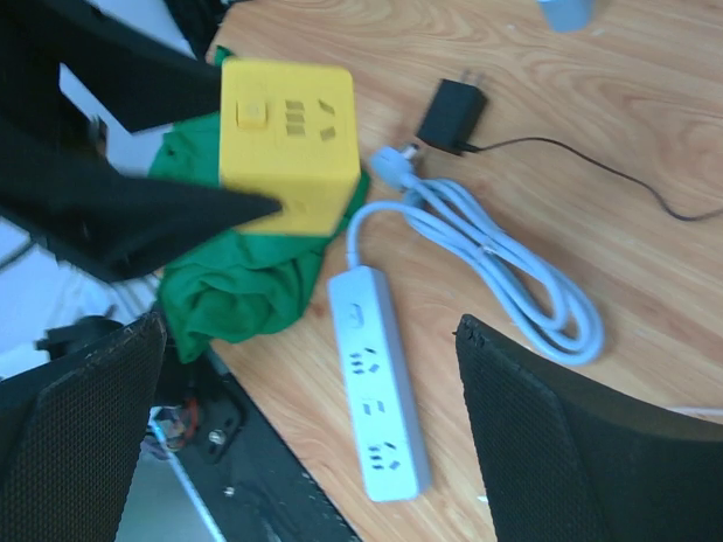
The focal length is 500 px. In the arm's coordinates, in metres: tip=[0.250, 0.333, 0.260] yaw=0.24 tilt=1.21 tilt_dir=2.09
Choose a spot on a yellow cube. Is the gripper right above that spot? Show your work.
Yellow cube: pixel (291, 159)
Where the gripper would land: (534, 360)
Error right in the image: about -0.032 m
Error up in the image: about 0.074 m
Image right, in the arm's axes = (cos(yaw), sin(yaw)) = (cos(0.24), sin(0.24)) = (0.971, 0.238)
Image up, in the arm's axes = (-sin(yaw), cos(yaw)) = (-0.238, 0.971)
Move = error right * image right + error up * image up = -0.032 * (0.971, 0.238) + 0.074 * (-0.238, 0.971) = (-0.049, 0.064) m
Target = tip + move = (0.250, 0.333) + (-0.049, 0.064) = (0.201, 0.397) m
Distance to move = sqrt((-0.049)^2 + 0.064^2) = 0.081 m
Lined up (within 0.02 m)? 0.081 >= 0.02, so no
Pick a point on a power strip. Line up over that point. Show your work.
Power strip: pixel (394, 460)
Where the gripper would land: (534, 360)
Error right in the image: about -0.096 m
Error up in the image: about -0.068 m
Image right, in the arm's axes = (cos(yaw), sin(yaw)) = (cos(0.24), sin(0.24)) = (0.971, 0.238)
Image up, in the arm's axes = (-sin(yaw), cos(yaw)) = (-0.238, 0.971)
Move = error right * image right + error up * image up = -0.096 * (0.971, 0.238) + (-0.068) * (-0.238, 0.971) = (-0.077, -0.089) m
Target = tip + move = (0.250, 0.333) + (-0.077, -0.089) = (0.173, 0.244) m
Distance to move = sqrt((-0.077)^2 + (-0.089)^2) = 0.118 m
Lined up before moving (within 0.02 m)? 0.118 >= 0.02, so no
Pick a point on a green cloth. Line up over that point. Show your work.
Green cloth: pixel (236, 290)
Where the gripper would land: (534, 360)
Error right in the image: about -0.244 m
Error up in the image: about 0.069 m
Image right, in the arm's axes = (cos(yaw), sin(yaw)) = (cos(0.24), sin(0.24)) = (0.971, 0.238)
Image up, in the arm's axes = (-sin(yaw), cos(yaw)) = (-0.238, 0.971)
Move = error right * image right + error up * image up = -0.244 * (0.971, 0.238) + 0.069 * (-0.238, 0.971) = (-0.253, 0.009) m
Target = tip + move = (0.250, 0.333) + (-0.253, 0.009) = (-0.003, 0.342) m
Distance to move = sqrt((-0.253)^2 + 0.009^2) = 0.253 m
Lined up before moving (within 0.02 m)? 0.253 >= 0.02, so no
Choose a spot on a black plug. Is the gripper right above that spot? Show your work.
Black plug: pixel (456, 109)
Where the gripper would land: (534, 360)
Error right in the image: about -0.030 m
Error up in the image: about 0.184 m
Image right, in the arm's axes = (cos(yaw), sin(yaw)) = (cos(0.24), sin(0.24)) = (0.971, 0.238)
Image up, in the arm's axes = (-sin(yaw), cos(yaw)) = (-0.238, 0.971)
Move = error right * image right + error up * image up = -0.030 * (0.971, 0.238) + 0.184 * (-0.238, 0.971) = (-0.073, 0.172) m
Target = tip + move = (0.250, 0.333) + (-0.073, 0.172) = (0.177, 0.505) m
Distance to move = sqrt((-0.073)^2 + 0.172^2) = 0.187 m
Lined up (within 0.02 m)? 0.187 >= 0.02, so no
